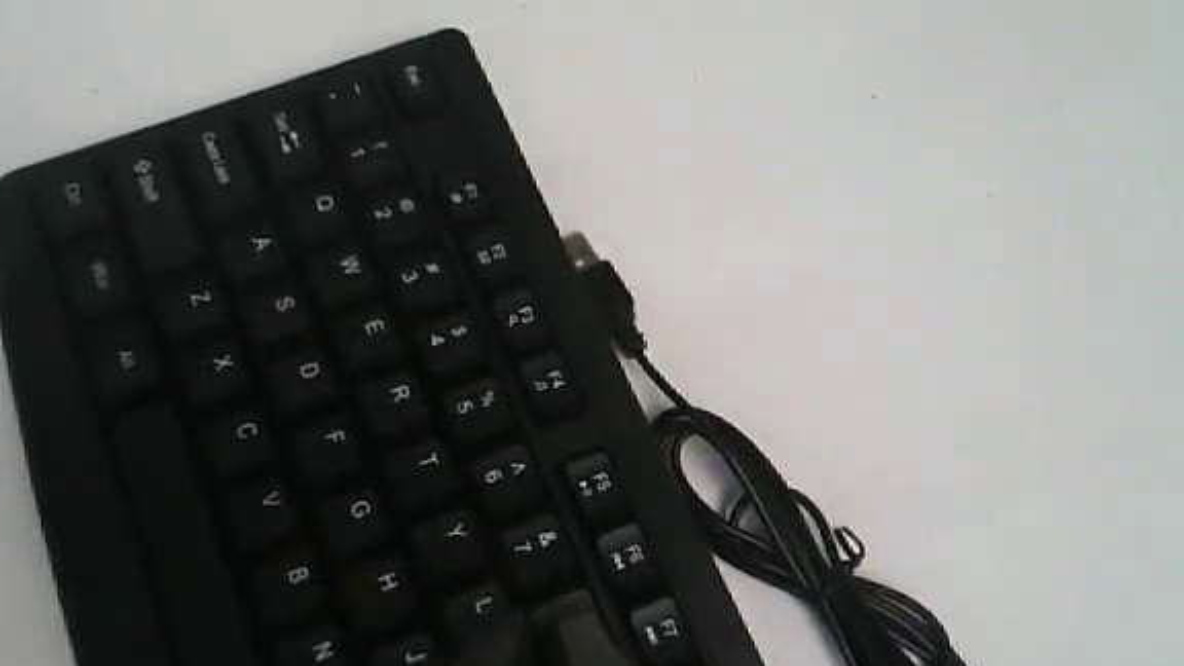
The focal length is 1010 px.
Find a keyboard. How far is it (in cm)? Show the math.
Pixel: (331, 422)
Edges: (69, 631), (652, 439)
Apparent span = sqrt((652 - 69)^2 + (631 - 439)^2) = 614 px
Real span: about 14.5 cm
Depth = focal length * real span / apparent span = 1010 * 14.5 / 614 = 23.9 cm
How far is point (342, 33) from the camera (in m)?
0.307
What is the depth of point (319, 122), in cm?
27.3
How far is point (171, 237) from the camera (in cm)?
26.0
